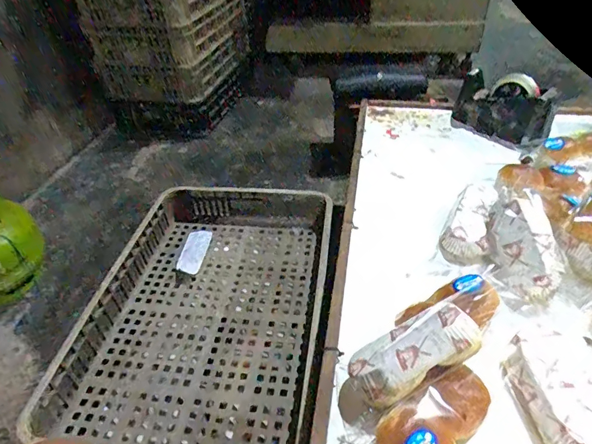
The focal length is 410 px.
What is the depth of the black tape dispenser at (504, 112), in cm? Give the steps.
Opposite edges: (460, 88), (552, 124)
True size: about 21.4 cm
Size in the image = sqrt((552 - 460)^2 + (124 - 88)^2) = 99 px
Depth = focal length * true size / size in the image = 410 * 21.4 / 99 = 88.6 cm
